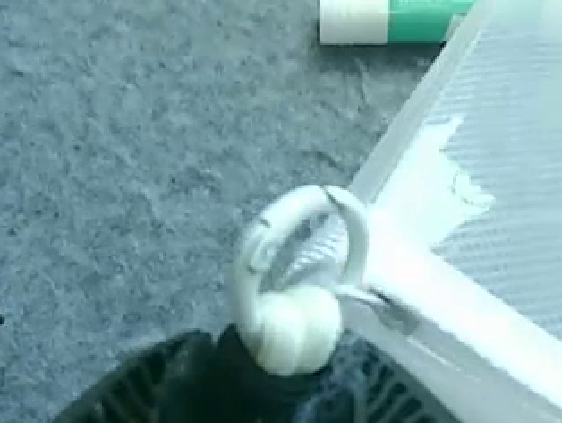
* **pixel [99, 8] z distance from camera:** 277 millimetres
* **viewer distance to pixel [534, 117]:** 246 millimetres
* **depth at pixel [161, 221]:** 243 millimetres
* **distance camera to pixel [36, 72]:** 268 millimetres
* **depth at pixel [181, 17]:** 273 millimetres
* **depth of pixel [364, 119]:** 252 millimetres
